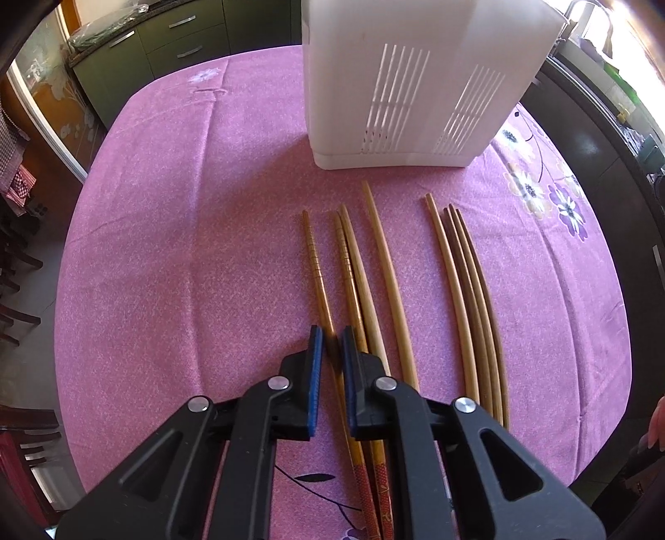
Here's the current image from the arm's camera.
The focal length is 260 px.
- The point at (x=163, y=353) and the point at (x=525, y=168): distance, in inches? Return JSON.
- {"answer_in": 13.4}
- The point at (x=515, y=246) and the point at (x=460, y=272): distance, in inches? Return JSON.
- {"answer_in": 2.5}
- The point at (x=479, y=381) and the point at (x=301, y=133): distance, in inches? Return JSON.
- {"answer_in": 8.4}
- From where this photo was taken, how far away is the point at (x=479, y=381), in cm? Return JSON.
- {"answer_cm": 12.3}
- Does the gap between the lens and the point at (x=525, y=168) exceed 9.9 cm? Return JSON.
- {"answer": true}
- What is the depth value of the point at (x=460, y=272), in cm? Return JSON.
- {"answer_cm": 14.4}
